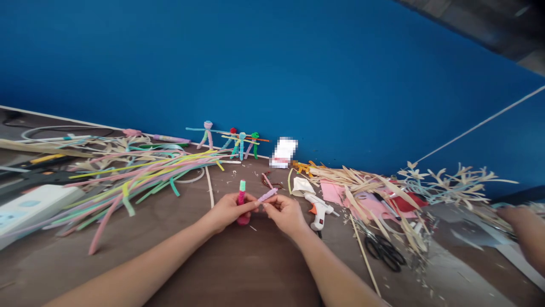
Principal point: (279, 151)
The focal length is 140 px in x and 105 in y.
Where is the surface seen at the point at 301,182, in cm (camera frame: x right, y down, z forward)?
(7.3, 13.8, 45.9)

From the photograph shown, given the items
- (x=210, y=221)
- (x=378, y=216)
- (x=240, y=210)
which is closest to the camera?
(x=210, y=221)

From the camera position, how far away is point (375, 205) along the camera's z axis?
490mm

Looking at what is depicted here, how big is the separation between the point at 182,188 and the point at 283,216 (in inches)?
10.78

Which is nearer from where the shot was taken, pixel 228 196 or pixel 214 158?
pixel 228 196

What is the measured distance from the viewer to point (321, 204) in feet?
1.344

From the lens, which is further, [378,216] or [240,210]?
[378,216]

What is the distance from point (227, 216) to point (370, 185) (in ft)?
1.810

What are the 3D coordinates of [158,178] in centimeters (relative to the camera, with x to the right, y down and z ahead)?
(-28.1, 8.2, 32.2)

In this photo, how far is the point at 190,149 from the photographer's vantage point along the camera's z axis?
1.611 feet

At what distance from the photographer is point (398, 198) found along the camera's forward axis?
0.522 m

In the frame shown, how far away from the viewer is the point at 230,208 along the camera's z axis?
0.862 ft

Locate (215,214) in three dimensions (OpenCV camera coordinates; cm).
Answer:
(-11.4, 15.0, 24.7)

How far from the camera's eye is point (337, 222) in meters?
0.401

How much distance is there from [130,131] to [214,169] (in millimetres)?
323

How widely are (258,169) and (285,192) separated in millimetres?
139

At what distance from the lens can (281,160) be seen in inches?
21.28

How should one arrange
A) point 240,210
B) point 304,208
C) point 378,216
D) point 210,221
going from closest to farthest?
point 210,221
point 240,210
point 304,208
point 378,216

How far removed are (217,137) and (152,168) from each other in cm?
21.1

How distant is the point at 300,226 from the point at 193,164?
1.119ft

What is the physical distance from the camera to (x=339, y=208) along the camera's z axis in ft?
1.450

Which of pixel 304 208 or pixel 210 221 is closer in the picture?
pixel 210 221

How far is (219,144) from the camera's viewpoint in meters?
0.503
